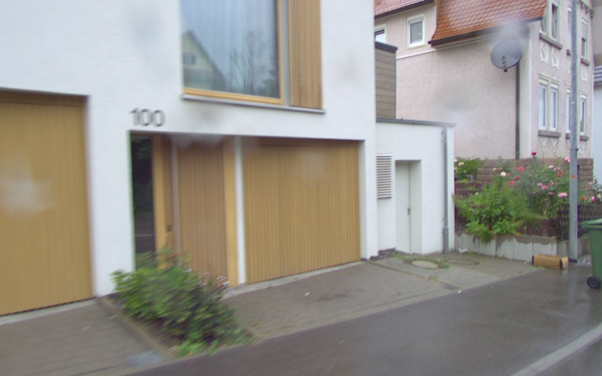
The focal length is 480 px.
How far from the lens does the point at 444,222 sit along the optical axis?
1178cm

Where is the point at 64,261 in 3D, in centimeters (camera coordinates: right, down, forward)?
(-264, 79, 509)

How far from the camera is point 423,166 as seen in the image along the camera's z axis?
445 inches

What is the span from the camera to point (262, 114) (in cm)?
715

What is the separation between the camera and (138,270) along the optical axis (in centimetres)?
557

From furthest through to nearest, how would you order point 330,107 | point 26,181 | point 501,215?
point 501,215 → point 330,107 → point 26,181

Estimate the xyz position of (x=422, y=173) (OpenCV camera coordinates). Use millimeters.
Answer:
(2795, -320, 11290)

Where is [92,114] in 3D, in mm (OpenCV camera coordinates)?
(-2409, -818, 5332)

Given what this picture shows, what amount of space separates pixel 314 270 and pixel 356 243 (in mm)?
1156

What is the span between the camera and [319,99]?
26.7 ft

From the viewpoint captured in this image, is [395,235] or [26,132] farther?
[395,235]

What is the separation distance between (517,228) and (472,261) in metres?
1.41

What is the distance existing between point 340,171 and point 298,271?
200 centimetres

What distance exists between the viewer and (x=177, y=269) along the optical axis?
6523 mm

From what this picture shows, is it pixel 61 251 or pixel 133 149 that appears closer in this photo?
pixel 61 251

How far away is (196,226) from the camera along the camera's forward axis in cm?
682

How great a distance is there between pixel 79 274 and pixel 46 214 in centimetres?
76

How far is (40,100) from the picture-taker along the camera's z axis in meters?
4.95

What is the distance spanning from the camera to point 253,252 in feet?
24.8

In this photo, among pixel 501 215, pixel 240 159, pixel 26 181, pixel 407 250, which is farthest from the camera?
pixel 501 215

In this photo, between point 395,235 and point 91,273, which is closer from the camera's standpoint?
point 91,273

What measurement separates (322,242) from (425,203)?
12.1 ft

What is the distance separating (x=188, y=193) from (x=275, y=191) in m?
1.72
